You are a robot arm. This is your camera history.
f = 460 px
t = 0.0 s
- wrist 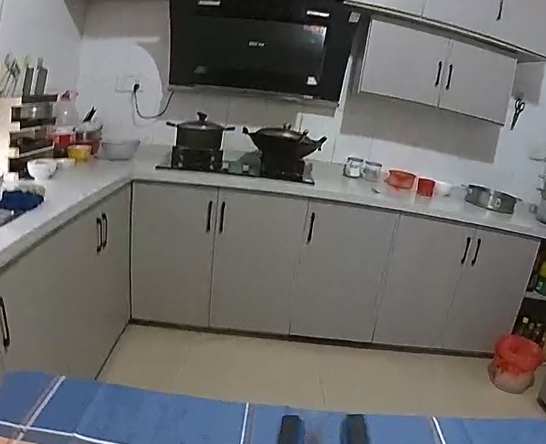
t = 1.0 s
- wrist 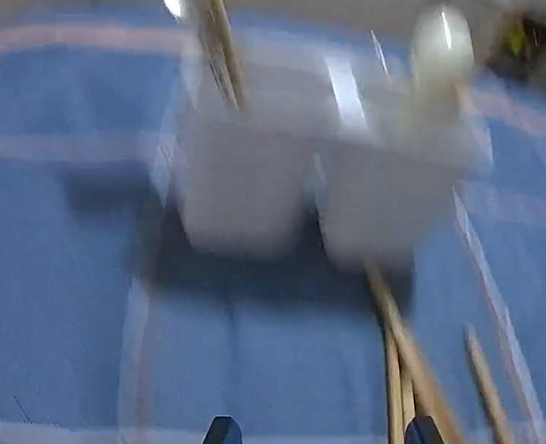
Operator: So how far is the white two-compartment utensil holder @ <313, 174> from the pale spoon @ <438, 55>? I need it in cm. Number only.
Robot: 11
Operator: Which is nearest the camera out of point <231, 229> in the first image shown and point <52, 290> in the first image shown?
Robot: point <52, 290> in the first image shown
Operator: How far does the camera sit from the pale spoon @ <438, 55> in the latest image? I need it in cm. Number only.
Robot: 25
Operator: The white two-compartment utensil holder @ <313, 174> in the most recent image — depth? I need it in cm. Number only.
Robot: 22
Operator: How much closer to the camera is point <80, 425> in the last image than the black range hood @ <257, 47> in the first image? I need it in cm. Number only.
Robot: 197
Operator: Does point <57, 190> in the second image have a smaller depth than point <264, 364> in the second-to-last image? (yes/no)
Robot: Yes
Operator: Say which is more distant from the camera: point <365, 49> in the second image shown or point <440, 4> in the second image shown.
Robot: point <440, 4> in the second image shown
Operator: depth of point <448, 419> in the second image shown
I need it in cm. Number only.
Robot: 20
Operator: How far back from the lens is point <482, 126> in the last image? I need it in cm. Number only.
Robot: 47
